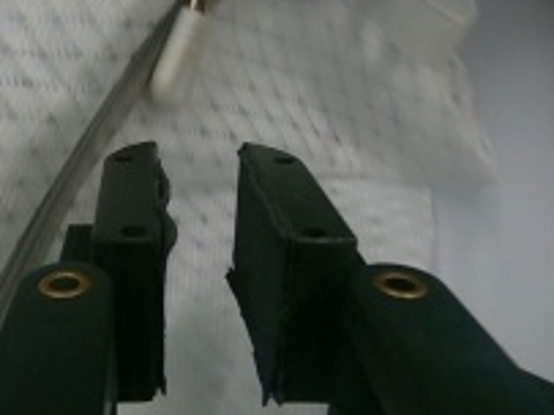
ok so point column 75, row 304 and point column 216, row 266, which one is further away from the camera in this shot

Farther: point column 216, row 266

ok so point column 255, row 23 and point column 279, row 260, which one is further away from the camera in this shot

Farther: point column 255, row 23

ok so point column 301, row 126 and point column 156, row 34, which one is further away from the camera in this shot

Farther: point column 301, row 126

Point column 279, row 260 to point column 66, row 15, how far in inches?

Somewhere around 3.0 inches.

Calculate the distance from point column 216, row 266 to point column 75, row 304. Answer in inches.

About 3.1 inches.

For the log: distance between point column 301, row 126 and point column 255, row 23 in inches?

That's roughly 1.2 inches.

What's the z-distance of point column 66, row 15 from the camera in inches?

Roughly 4.6 inches from the viewpoint.

